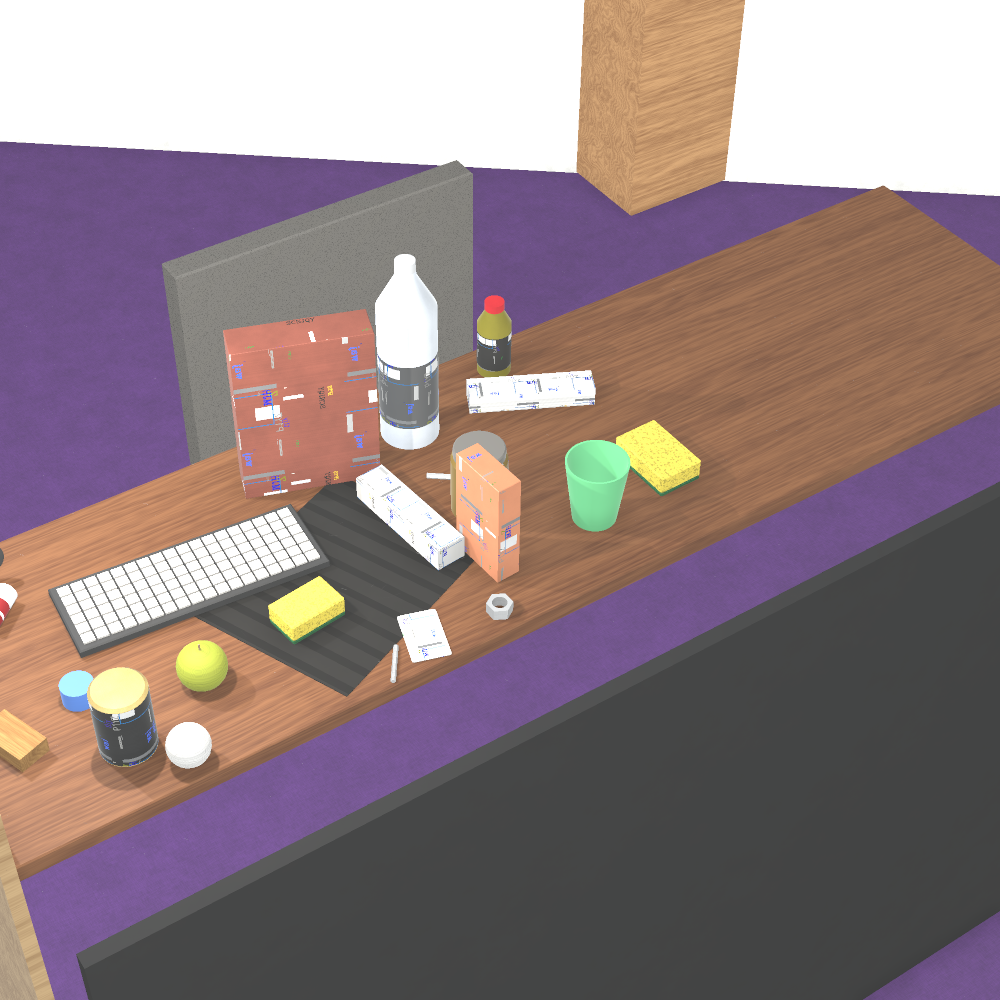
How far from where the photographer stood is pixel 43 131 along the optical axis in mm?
4953

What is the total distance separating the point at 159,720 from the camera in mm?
2295

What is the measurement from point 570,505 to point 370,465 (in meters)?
0.298

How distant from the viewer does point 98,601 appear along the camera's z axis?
241.9cm

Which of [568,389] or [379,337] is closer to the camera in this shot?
[379,337]

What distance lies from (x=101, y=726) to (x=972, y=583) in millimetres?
1127

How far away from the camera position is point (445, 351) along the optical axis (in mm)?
4107

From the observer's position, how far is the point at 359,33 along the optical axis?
4669mm

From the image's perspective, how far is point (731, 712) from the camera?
219.6cm

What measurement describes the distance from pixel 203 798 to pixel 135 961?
1.580 meters

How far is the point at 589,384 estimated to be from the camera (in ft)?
8.980

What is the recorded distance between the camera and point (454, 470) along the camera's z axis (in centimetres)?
250.4

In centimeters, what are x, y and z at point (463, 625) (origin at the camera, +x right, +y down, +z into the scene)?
(-4.9, 16.8, 242.0)

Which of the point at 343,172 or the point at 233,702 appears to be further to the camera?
the point at 343,172

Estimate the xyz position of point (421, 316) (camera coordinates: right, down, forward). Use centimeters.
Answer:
(-10.9, -25.6, 251.9)

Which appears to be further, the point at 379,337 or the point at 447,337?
the point at 447,337

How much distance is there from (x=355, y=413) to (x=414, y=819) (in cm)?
77.0
